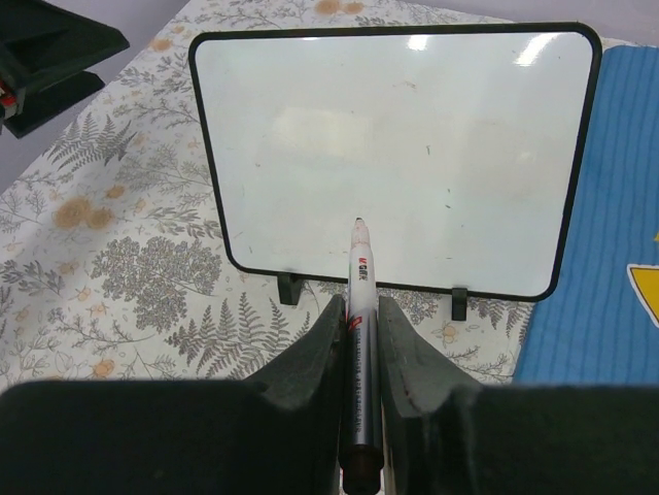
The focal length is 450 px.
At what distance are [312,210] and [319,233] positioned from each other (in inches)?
0.86

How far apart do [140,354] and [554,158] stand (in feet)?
1.338

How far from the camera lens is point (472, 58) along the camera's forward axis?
0.294 meters

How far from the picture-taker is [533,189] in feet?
1.050

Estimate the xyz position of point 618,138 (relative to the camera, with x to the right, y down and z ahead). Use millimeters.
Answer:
(299, -113, 436)

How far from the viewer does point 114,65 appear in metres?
0.724

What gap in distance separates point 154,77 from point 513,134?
21.35 inches

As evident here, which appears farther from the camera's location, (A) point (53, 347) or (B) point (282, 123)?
(A) point (53, 347)

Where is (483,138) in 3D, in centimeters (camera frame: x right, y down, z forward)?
(11.2, -7.9, 31.5)

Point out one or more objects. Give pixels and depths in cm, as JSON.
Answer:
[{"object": "marker", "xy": [358, 270], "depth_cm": 16.5}]

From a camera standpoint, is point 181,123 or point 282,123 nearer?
point 282,123

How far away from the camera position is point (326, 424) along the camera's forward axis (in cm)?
7.4

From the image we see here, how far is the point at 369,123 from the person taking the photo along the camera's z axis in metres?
0.337

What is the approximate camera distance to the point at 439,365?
88mm

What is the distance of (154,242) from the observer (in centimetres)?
51.2

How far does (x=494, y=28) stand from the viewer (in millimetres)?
282

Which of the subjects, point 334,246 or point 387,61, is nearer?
point 387,61

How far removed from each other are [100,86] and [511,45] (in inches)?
13.33
